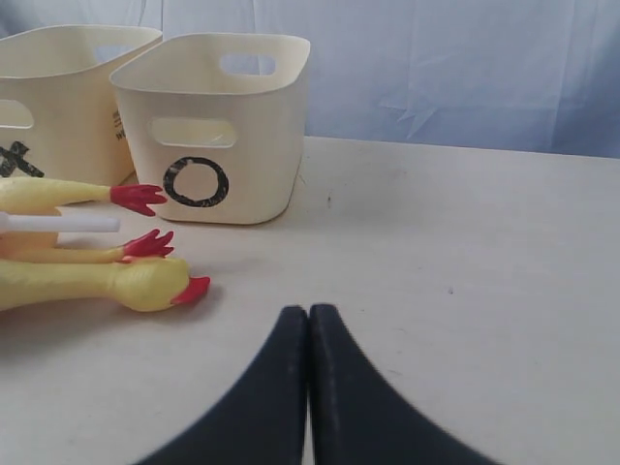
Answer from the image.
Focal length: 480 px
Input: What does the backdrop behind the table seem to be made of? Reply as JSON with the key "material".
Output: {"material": "fabric"}
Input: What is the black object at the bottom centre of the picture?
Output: It is the black gripper, with its narrow tips pointing up into the view.
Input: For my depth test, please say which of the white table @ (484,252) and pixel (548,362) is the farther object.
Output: the white table @ (484,252)
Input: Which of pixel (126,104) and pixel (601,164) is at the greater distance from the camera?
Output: pixel (601,164)
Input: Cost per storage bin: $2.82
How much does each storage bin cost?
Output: $2.82
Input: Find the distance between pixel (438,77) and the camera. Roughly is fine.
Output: 733 millimeters
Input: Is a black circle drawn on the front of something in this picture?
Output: Yes, there is a black circle drawn on the front of one of the objects.
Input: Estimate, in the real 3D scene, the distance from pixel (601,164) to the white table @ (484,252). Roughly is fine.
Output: 285 millimeters
